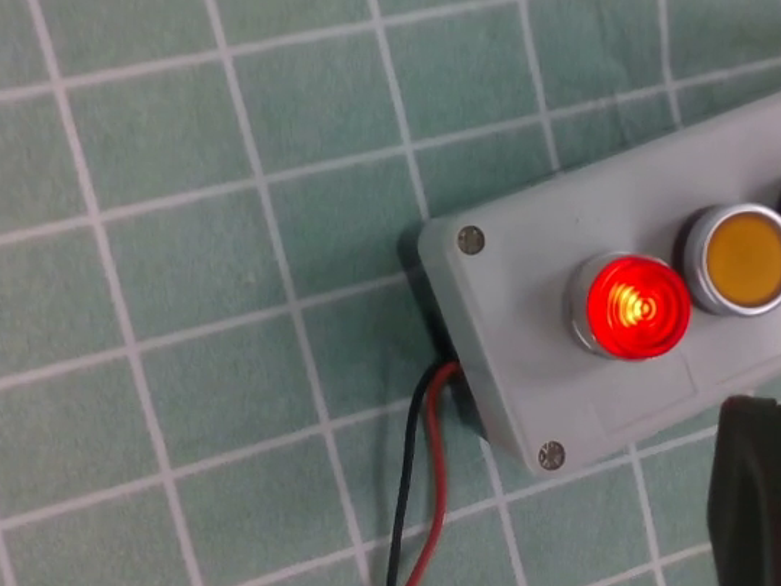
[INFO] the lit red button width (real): 2.8 cm.
